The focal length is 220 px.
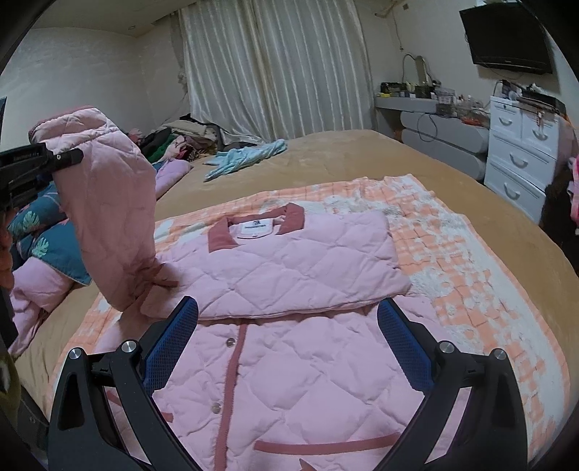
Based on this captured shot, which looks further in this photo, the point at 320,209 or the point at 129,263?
the point at 320,209

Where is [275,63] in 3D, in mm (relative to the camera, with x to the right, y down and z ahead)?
(-147, -2032, 2003)

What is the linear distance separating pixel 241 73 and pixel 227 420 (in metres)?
2.868

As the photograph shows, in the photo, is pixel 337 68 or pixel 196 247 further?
pixel 337 68

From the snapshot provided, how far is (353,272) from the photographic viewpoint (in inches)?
11.91

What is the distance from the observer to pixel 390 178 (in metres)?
0.646

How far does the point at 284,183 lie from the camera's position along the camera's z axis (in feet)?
2.562

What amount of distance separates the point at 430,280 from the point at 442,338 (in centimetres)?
12.3

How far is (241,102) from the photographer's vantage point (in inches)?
88.76

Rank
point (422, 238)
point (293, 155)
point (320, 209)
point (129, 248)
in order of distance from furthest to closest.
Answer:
point (293, 155)
point (320, 209)
point (422, 238)
point (129, 248)

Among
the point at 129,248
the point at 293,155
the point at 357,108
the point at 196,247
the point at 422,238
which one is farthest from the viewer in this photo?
the point at 357,108

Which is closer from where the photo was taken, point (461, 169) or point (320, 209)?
point (320, 209)

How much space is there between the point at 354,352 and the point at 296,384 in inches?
3.00

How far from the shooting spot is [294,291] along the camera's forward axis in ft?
0.963

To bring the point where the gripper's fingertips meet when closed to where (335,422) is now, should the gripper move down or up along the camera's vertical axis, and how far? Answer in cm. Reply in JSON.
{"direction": "down", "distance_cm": 14.4}

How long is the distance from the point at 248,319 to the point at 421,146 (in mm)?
2001

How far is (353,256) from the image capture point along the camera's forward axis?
32.5 cm

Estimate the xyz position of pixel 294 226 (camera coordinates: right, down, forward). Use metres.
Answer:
(0.013, -0.024, 0.469)

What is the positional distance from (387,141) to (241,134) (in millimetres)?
1897

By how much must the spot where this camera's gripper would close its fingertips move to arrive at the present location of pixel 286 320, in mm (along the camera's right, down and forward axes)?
(-3, 76, 160)

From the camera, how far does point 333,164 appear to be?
2.840ft

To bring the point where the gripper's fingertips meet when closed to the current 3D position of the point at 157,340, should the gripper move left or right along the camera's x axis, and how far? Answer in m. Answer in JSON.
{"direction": "left", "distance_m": 0.053}

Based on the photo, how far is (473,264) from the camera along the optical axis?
0.297 metres

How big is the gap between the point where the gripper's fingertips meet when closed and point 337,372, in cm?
14.8

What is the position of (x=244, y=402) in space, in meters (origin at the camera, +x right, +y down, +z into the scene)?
(-0.048, 0.182, 0.194)

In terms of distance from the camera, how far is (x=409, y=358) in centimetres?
7.0

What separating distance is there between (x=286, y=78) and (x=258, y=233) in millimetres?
2462
